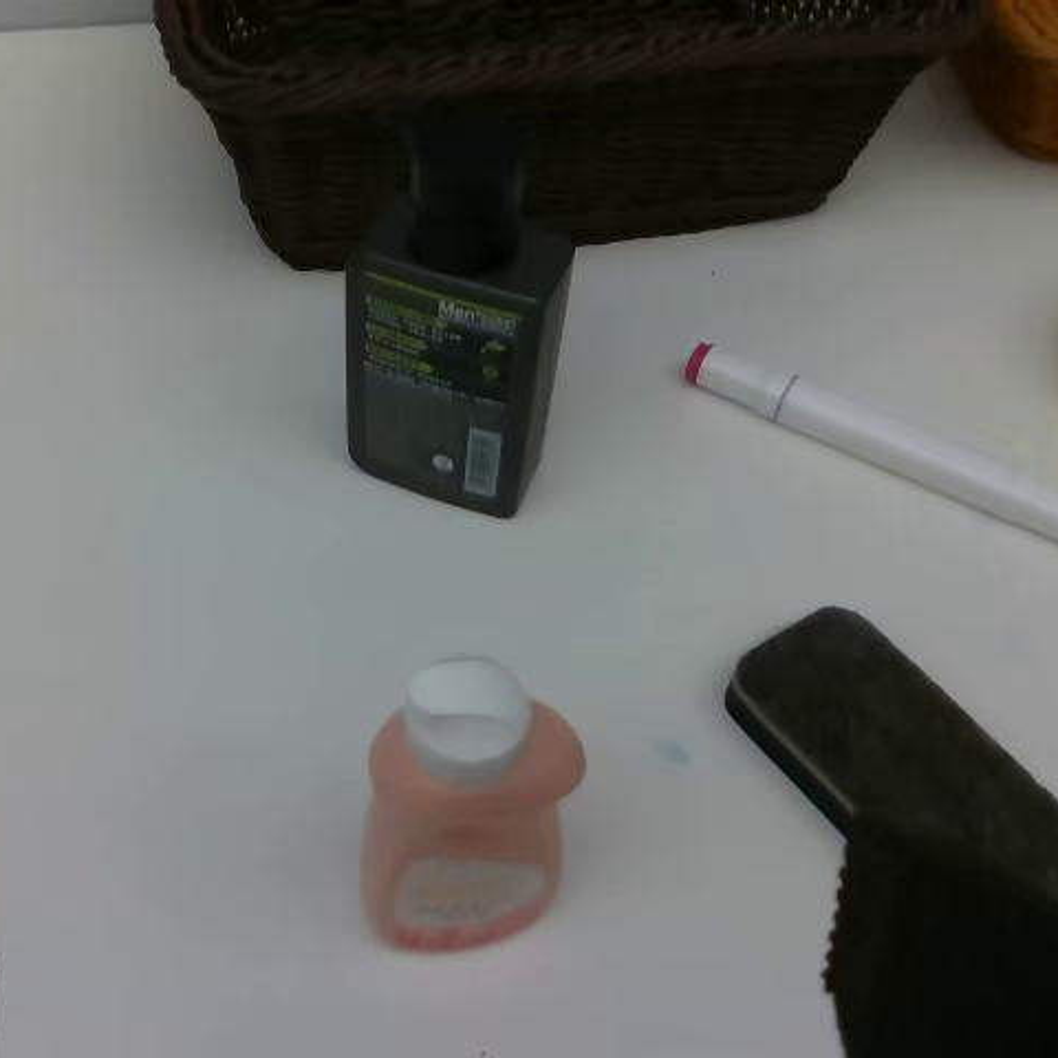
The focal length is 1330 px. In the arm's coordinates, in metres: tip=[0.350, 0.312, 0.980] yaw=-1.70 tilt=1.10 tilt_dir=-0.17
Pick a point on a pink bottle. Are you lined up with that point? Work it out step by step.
Pink bottle: at (463, 805)
Where the gripper would land if lowered vertically: below the picture
Gap right in the picture ≈ 0.031 m
Gap up in the picture ≈ 0.099 m
Picture right, in the arm's axes = (cos(yaw), sin(yaw)) = (cos(-1.70), sin(-1.70)) = (-0.129, -0.992)
Picture up, in the arm's axes = (-sin(yaw), cos(yaw)) = (0.992, -0.129)
Move = gap right × picture right + gap up × picture up = 0.031 × (-0.129, -0.992) + 0.099 × (0.992, -0.129) = (0.094, -0.044) m
Goal = tip + move = (0.350, 0.312) + (0.094, -0.044) = (0.444, 0.268) m
Length of the move = √(0.094² + (-0.044)²) = 0.104 m
Lined up (within 0.02 m)? 0.104 ≥ 0.02, so no
